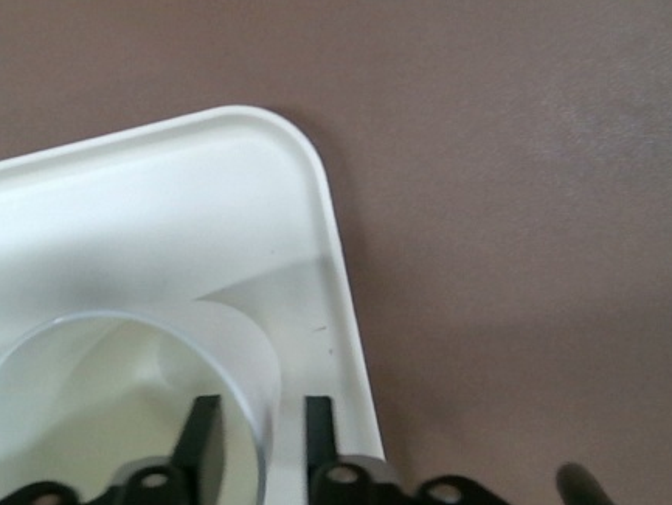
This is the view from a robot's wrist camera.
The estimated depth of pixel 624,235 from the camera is 21.5 cm.
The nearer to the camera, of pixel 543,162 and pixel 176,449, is pixel 176,449.
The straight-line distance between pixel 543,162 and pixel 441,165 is 3.6 cm.
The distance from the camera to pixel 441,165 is 21.9 cm.
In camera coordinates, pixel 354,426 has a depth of 22.4 cm.
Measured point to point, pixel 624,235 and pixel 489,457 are 9.2 cm apart.
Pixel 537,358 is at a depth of 22.1 cm.
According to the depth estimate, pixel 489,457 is 22.5 cm from the camera.
